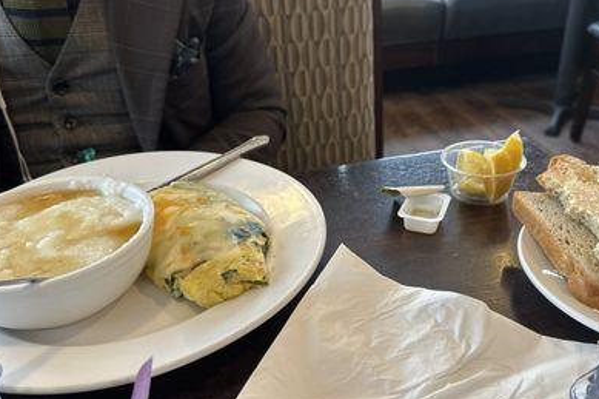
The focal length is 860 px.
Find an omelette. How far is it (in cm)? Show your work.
Position in the image: (205, 245)
Edge pixels: (151, 193), (253, 287)
Size in the image = sqrt((253 - 151)^2 + (287 - 193)^2) = 139 px
Real size: about 9.7 cm
Depth = focal length * real size / size in the image = 860 * 9.7 / 139 = 60.0 cm
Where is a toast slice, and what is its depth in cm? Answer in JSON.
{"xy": [595, 276], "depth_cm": 58.9}
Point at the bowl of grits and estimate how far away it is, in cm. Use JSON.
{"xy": [48, 250], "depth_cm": 57.5}
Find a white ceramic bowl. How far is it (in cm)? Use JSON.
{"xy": [57, 288], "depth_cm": 53.8}
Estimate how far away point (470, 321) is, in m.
0.551
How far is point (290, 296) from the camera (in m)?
0.584
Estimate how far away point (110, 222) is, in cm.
59.9
